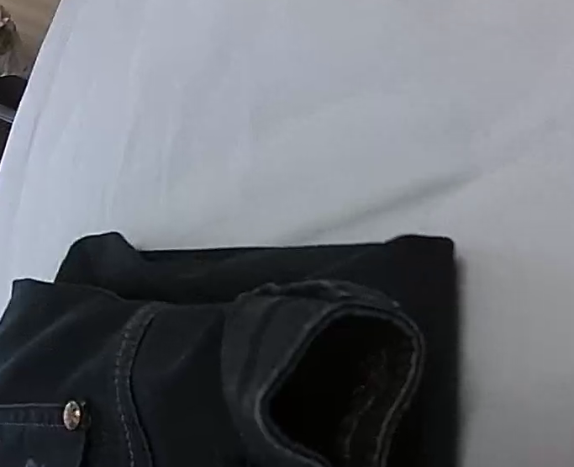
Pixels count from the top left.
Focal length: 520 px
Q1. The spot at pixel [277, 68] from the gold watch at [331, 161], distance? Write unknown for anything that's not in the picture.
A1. unknown

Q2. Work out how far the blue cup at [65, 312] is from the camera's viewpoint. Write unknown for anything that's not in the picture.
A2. unknown

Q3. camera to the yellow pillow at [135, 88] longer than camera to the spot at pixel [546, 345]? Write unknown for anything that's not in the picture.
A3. unknown

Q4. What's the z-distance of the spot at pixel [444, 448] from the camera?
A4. 126 millimeters.

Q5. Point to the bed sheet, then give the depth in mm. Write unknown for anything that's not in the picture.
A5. [528, 91], 154 millimeters

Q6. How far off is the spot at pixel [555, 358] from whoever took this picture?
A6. 116 millimeters.

